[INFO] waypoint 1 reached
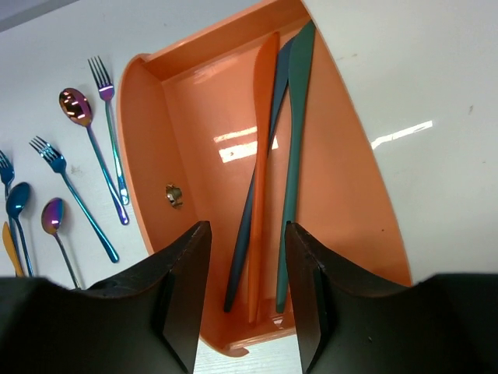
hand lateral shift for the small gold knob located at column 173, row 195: 43 millimeters to the left
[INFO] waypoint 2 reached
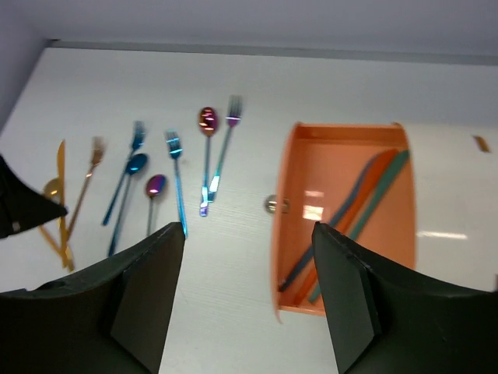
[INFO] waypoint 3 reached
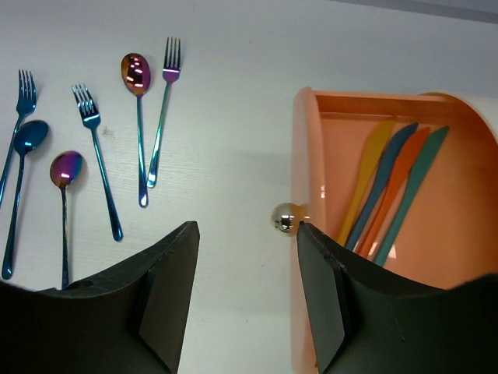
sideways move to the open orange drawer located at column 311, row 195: 35 millimeters to the right
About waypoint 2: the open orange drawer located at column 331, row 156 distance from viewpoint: 336 millimeters
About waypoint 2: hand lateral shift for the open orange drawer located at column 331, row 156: 92 millimeters to the right
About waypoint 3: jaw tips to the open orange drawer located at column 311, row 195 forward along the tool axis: 23 millimeters
